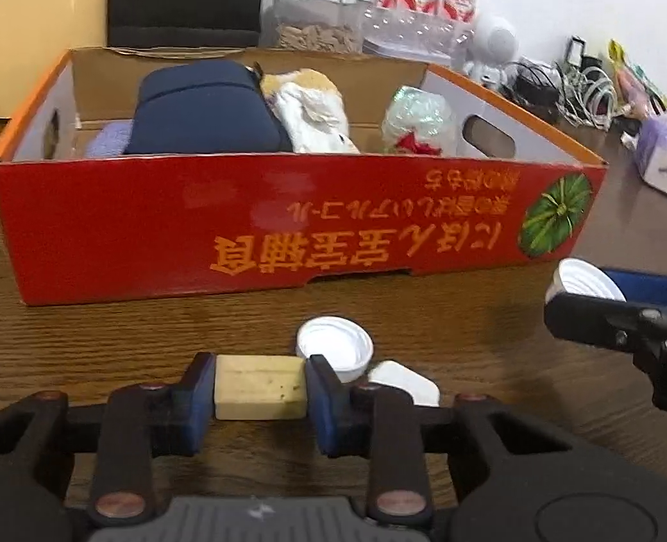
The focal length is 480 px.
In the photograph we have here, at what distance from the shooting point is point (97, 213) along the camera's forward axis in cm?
16.3

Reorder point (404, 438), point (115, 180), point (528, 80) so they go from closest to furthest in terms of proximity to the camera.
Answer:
point (404, 438)
point (115, 180)
point (528, 80)

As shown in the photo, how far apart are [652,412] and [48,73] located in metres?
0.39

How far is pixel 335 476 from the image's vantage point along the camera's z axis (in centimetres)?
15.0

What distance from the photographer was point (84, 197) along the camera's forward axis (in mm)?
156

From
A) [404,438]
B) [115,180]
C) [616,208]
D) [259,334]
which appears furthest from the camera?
[616,208]

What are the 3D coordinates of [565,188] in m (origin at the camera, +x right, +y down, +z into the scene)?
(0.135, -0.045, 0.251)

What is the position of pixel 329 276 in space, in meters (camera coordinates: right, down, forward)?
(-0.002, 0.003, 0.237)

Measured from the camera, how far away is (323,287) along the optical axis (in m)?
0.23

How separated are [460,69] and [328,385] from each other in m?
0.67

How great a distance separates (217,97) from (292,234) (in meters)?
0.08

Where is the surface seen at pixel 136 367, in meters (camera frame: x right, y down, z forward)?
(-0.074, 0.038, 0.170)

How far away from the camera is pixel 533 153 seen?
31.6 cm

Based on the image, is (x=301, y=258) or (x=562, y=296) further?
(x=301, y=258)

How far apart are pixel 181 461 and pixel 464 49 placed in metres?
0.68

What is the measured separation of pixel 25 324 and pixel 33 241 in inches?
1.57

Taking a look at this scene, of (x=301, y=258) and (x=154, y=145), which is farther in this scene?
(x=301, y=258)

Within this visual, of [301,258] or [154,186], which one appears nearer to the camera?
[154,186]

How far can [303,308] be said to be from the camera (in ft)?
0.71

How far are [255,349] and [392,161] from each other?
0.313 feet

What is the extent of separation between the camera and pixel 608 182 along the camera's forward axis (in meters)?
0.47

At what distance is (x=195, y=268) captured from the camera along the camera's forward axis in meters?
0.20

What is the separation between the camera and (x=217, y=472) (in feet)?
0.47
